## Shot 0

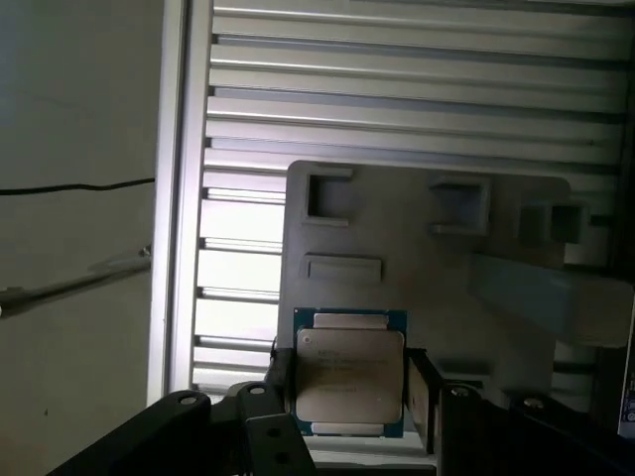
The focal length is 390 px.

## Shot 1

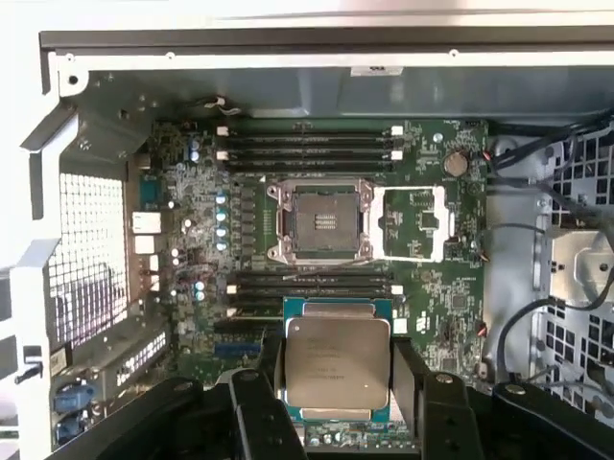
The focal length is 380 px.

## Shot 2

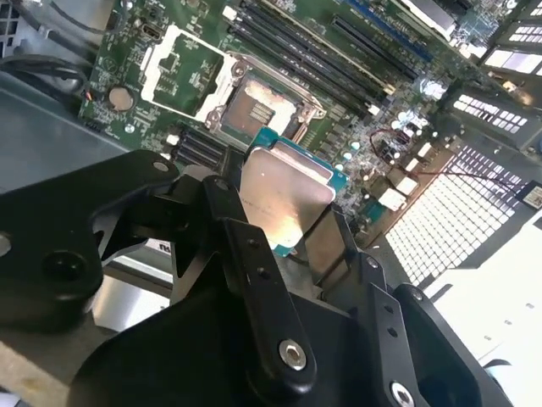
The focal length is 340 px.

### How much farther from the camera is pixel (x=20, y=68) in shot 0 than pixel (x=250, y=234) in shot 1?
78.9 centimetres.

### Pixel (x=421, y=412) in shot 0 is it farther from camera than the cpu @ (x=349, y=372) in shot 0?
Nope.

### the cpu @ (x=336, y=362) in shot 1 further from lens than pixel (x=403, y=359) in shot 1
Yep.

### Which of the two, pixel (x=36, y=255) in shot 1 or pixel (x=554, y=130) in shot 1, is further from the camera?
Pixel (x=554, y=130) in shot 1.

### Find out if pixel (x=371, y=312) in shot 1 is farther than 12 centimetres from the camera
Yep.

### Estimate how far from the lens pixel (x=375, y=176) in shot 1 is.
33.4 centimetres.

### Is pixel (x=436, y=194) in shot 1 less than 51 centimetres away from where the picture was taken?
Yep.

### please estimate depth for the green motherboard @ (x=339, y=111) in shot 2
30.8 centimetres.

